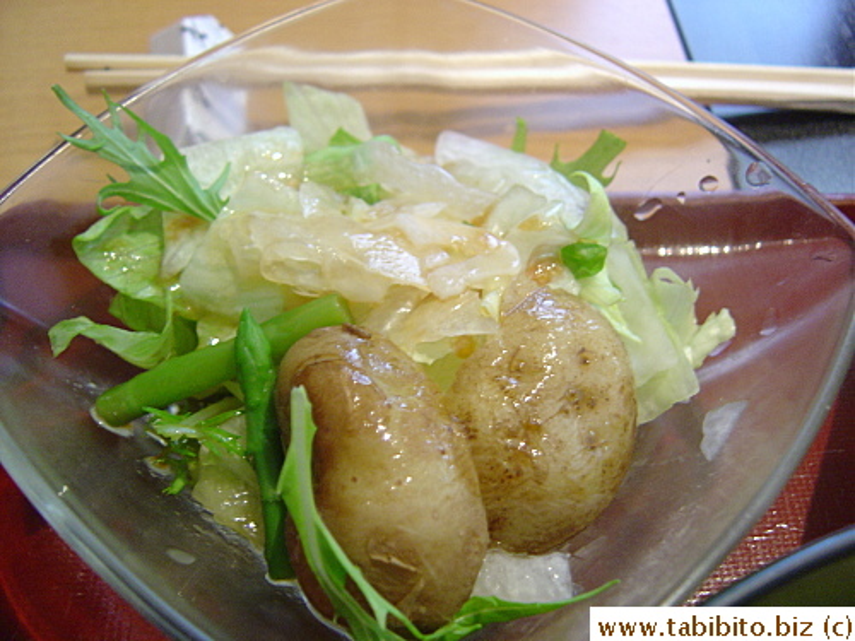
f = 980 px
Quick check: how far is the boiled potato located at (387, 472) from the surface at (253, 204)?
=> I'd say 7.4 cm.
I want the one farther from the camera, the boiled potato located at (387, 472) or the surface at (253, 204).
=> The more distant is the surface at (253, 204).
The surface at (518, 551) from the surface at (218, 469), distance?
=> 5.8 cm
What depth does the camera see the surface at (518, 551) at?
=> 17.7 cm from the camera.
